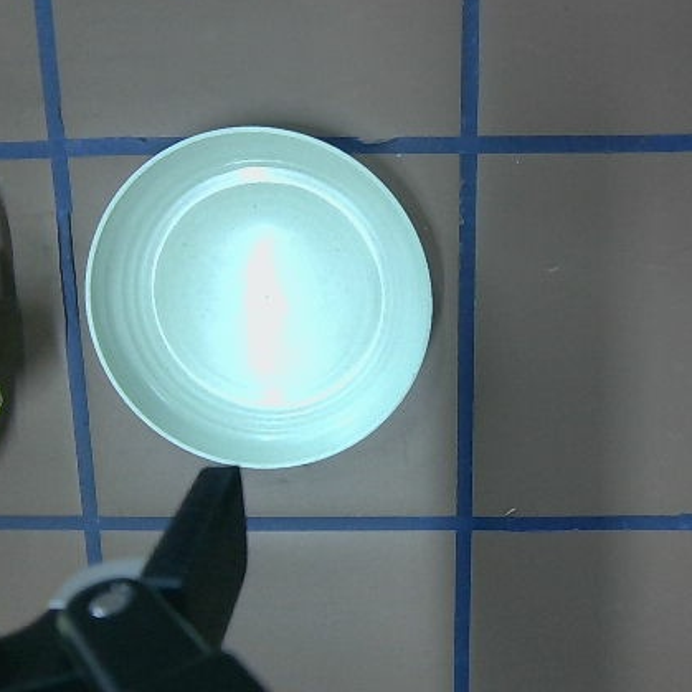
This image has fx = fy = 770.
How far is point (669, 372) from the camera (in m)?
0.465
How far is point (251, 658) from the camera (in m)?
0.508
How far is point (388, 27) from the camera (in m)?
0.429
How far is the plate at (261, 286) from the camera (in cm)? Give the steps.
Real size ≈ 19.4 cm
Edges: (86, 297), (430, 297)
Size in pixels = 430 − 86 = 344 px
Distance = focal length × real size ÷ size in pixels = 770 × 19.4 ÷ 344 = 43.4 cm
